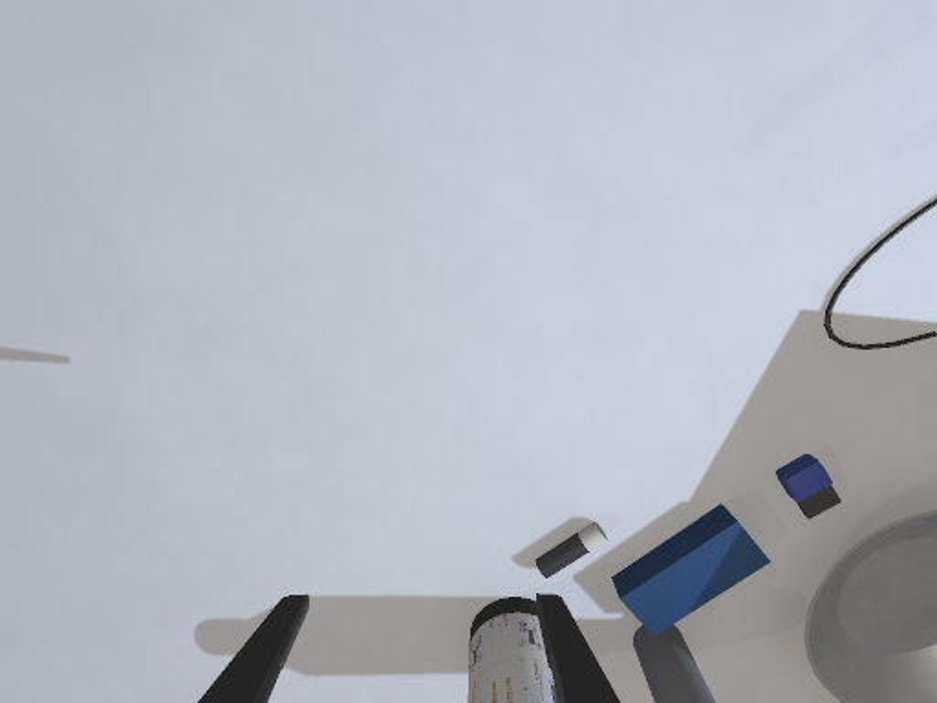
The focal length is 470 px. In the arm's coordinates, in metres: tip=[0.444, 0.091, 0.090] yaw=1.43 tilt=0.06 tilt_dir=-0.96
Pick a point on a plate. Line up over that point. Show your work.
Plate: at (879, 617)
Spot straight below the gripper: (457, 388)
Offset right in the image ≈ 0.299 m
Offset up in the image ≈ -0.163 m
Image right, in the arm's axes = (cos(yaw), sin(yaw)) = (cos(1.43), sin(1.43)) = (0.140, 0.990)
Image up, in the arm's axes = (-sin(yaw), cos(yaw)) = (-0.990, 0.140)
Move = offset right × image right + offset up × image up = 0.299 × (0.140, 0.990) + (-0.163) × (-0.990, 0.140) = (0.203, 0.273) m
Goal = tip + move = (0.444, 0.091) + (0.203, 0.273) = (0.647, 0.364) m
Distance to move = √(0.203² + 0.273²) = 0.340 m
Lined up to begin with (within 0.02 m)? 0.340 ≥ 0.02, so no
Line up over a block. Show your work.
Block: at (689, 570)
Spot straight below the gripper: (457, 388)
Offset right in the image ≈ 0.154 m
Offset up in the image ≈ -0.116 m
Image right, in the arm's axes = (cos(yaw), sin(yaw)) = (cos(1.43), sin(1.43)) = (0.140, 0.990)
Image up, in the arm's axes = (-sin(yaw), cos(yaw)) = (-0.990, 0.140)
Move = offset right × image right + offset up × image up = 0.154 × (0.140, 0.990) + (-0.116) × (-0.990, 0.140) = (0.136, 0.136) m
Goal = tip + move = (0.444, 0.091) + (0.136, 0.136) = (0.580, 0.227) m
Distance to move = √(0.136² + 0.136²) = 0.192 m
Lined up to begin with (within 0.02 m)? 0.192 ≥ 0.02, so no
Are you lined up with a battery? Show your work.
Battery: at (571, 550)
Spot straight below the gripper: (457, 388)
Offset right in the image ≈ 0.078 m
Offset up in the image ≈ -0.108 m
Image right, in the arm's axes = (cos(yaw), sin(yaw)) = (cos(1.43), sin(1.43)) = (0.140, 0.990)
Image up, in the arm's axes = (-sin(yaw), cos(yaw)) = (-0.990, 0.140)
Move = offset right × image right + offset up × image up = 0.078 × (0.140, 0.990) + (-0.108) × (-0.990, 0.140) = (0.118, 0.062) m
Goal = tip + move = (0.444, 0.091) + (0.118, 0.062) = (0.562, 0.153) m
Distance to move = √(0.118² + 0.062²) = 0.133 m
Lined up (within 0.02 m)? 0.133 ≥ 0.02, so no
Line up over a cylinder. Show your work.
Cylinder: at (670, 667)
Spot straight below the gripper: (457, 388)
Offset right in the image ≈ 0.141 m
Offset up in the image ≈ -0.174 m
Image right, in the arm's axes = (cos(yaw), sin(yaw)) = (cos(1.43), sin(1.43)) = (0.140, 0.990)
Image up, in the arm's axes = (-sin(yaw), cos(yaw)) = (-0.990, 0.140)
Move = offset right × image right + offset up × image up = 0.141 × (0.140, 0.990) + (-0.174) × (-0.990, 0.140) = (0.192, 0.115) m
Goal = tip + move = (0.444, 0.091) + (0.192, 0.115) = (0.636, 0.206) m
Distance to move = √(0.192² + 0.115²) = 0.224 m
Lined up to begin with (within 0.02 m)? 0.224 ≥ 0.02, so no
